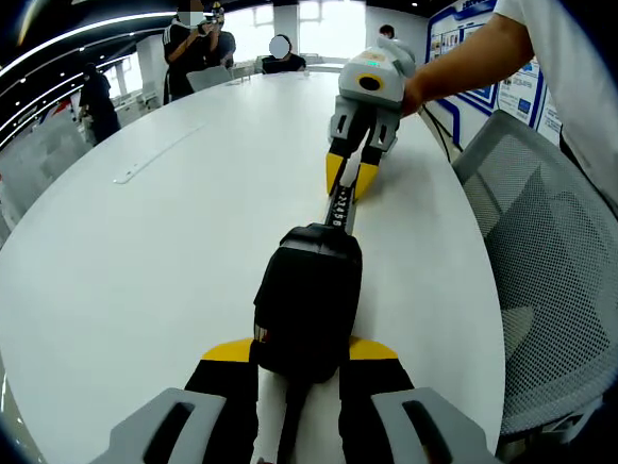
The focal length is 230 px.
1. How far does the camera sit from the table at (222, 137)? Don't guess: give null if it isn't shown.
about 417 mm
2. What depth would a depth sensor at the camera report for the black tape measure case at (307, 300)? Don't guess: give null if it isn't shown.
about 84 mm
